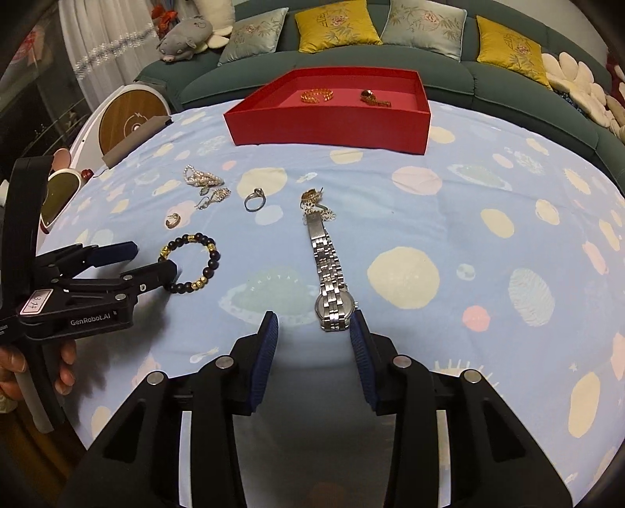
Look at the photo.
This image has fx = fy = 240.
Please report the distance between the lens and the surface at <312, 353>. 5.0in
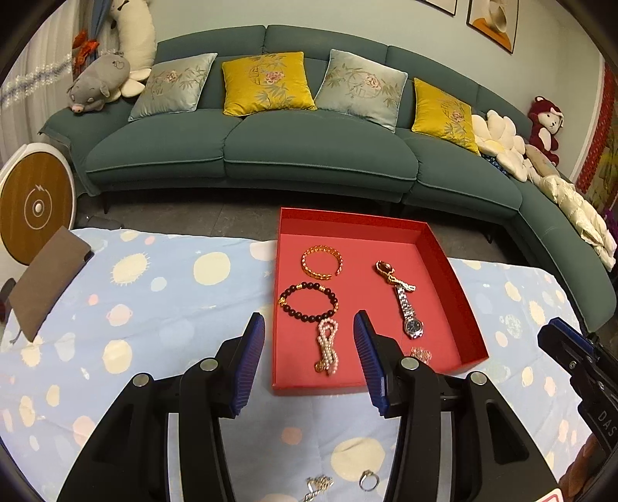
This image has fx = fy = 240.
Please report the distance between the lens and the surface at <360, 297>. 12.0in
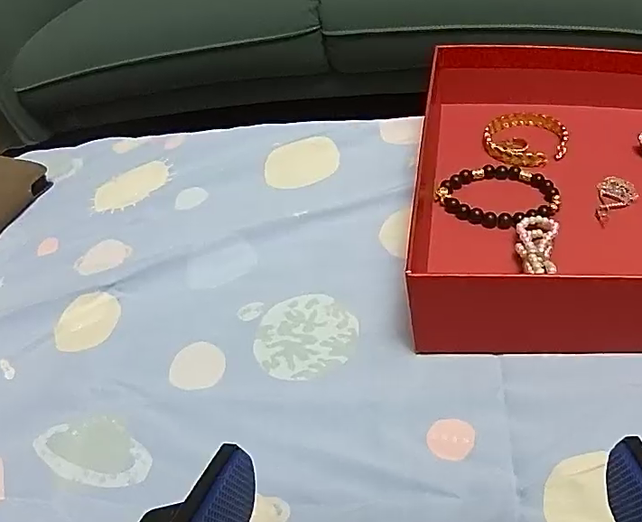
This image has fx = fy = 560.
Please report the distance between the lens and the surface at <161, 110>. 41.4in
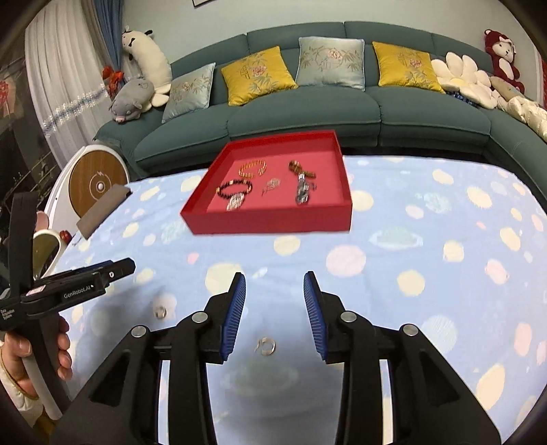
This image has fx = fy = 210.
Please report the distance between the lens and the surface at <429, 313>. 6.3in
